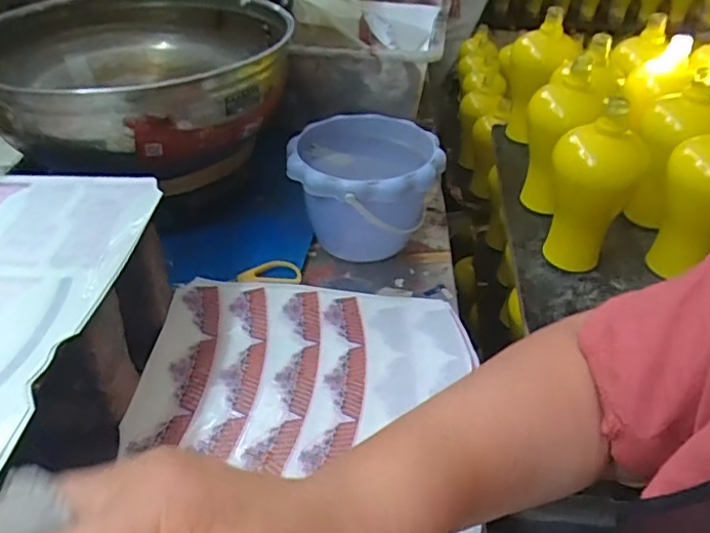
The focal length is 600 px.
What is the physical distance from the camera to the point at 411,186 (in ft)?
1.824

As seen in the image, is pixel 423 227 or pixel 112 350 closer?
pixel 112 350

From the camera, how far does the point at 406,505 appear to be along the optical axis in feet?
0.784

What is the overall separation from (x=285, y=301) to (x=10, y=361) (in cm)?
26.3

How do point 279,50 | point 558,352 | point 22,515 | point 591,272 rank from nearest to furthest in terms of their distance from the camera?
point 22,515
point 558,352
point 279,50
point 591,272

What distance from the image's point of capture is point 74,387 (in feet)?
1.363

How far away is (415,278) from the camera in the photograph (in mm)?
627

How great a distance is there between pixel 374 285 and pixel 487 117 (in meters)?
0.872

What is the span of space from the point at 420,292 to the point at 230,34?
0.409m

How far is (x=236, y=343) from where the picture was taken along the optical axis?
54.4 centimetres

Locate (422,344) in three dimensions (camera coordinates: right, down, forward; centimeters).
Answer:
(6.2, 7.2, 55.0)

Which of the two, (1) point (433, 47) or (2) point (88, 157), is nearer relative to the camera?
(2) point (88, 157)

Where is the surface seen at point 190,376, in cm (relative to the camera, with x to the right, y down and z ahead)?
(-14.1, 9.4, 51.0)

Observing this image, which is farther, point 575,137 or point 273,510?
point 575,137

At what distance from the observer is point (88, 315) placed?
38.7cm

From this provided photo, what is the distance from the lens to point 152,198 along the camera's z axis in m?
0.482

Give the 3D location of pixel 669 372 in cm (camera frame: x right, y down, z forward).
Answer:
(14.8, 5.0, 28.0)

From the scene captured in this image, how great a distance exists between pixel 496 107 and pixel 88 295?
1209 millimetres

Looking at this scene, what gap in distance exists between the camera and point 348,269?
63.6cm

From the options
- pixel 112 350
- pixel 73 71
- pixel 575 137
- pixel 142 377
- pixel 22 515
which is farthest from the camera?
pixel 73 71

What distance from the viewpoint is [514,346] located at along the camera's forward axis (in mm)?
359

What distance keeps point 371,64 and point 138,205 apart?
0.424 meters

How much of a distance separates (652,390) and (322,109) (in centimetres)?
65.2
